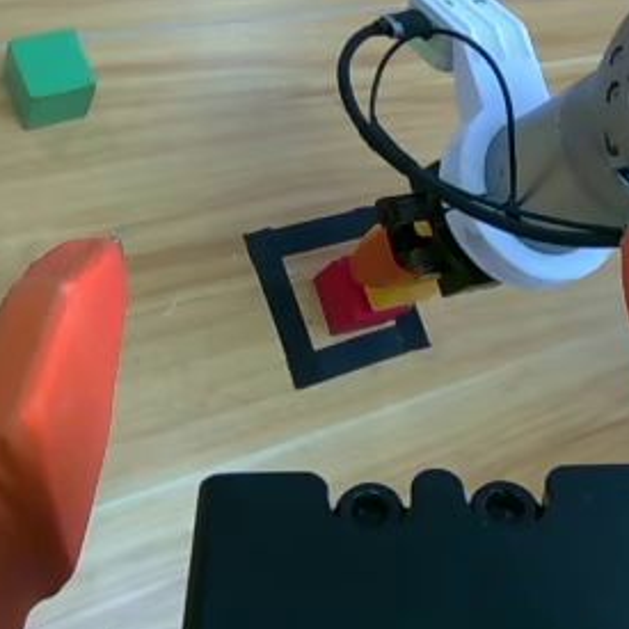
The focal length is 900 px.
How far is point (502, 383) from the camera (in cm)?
60.3
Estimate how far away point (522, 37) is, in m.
0.44
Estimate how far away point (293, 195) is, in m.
0.60
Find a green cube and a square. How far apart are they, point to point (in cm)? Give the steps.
Green cube: pixel (51, 78), depth ≈ 51.7 cm
Square: pixel (291, 332), depth ≈ 55.9 cm
Offset across the image ≈ 20.4 cm
Depth offset = 55.9 - 51.7 = 4.2 cm
Straight-line distance = sqrt(offset across the image^2 + depth offset^2) = sqrt(20.4^2 + 4.2^2) = 20.8 cm
